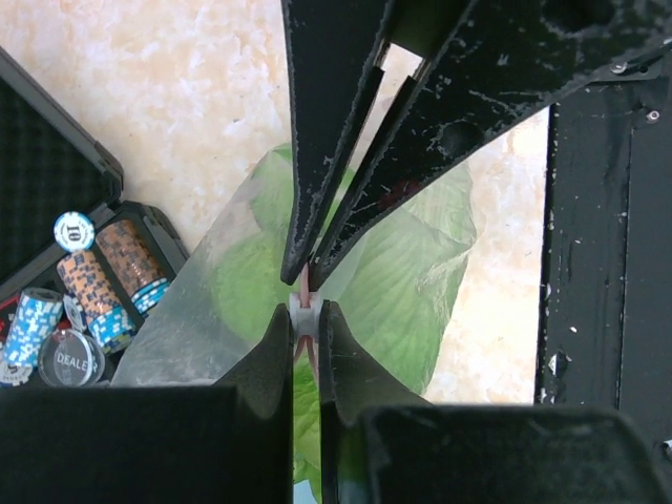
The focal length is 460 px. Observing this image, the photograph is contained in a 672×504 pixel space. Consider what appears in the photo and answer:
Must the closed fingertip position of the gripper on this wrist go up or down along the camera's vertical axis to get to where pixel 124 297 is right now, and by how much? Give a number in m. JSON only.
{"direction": "down", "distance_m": 0.024}

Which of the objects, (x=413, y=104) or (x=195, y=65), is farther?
(x=195, y=65)

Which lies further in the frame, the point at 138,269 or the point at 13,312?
the point at 13,312

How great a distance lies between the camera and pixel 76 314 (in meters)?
0.419

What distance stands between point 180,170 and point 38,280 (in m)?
0.181

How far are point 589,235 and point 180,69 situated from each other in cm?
44.1

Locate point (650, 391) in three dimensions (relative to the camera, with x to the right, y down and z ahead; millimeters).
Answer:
(267, 119, 398)

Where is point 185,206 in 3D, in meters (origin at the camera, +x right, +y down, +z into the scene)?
(-0.161, -0.049, 0.475)

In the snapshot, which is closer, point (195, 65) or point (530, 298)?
point (530, 298)

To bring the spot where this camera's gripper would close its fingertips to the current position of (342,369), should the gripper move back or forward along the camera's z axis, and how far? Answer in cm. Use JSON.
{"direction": "back", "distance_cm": 5.9}

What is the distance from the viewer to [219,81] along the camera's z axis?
47.5 centimetres

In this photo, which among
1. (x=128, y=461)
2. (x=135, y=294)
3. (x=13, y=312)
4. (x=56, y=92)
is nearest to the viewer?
(x=128, y=461)

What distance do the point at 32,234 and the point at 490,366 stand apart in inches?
18.36

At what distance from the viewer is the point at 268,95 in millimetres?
465

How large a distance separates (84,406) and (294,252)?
9.7 cm

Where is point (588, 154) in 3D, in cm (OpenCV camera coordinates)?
(22.5, -8.7, 41.5)

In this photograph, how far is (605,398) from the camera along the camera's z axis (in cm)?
40.6

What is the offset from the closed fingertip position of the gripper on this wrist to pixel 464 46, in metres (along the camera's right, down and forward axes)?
(0.030, -0.055, -0.070)

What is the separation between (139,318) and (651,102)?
49.8 cm

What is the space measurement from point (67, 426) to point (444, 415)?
1.08 inches

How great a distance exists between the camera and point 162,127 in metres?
0.483

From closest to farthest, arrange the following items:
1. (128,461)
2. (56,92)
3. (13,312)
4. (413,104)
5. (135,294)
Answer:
(128,461) < (413,104) < (135,294) < (13,312) < (56,92)

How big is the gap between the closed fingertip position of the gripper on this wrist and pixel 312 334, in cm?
3.3

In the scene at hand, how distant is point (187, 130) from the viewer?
0.478 meters

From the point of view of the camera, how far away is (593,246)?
412mm

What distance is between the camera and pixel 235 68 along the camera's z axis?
0.472 metres

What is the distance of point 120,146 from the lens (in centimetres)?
49.0
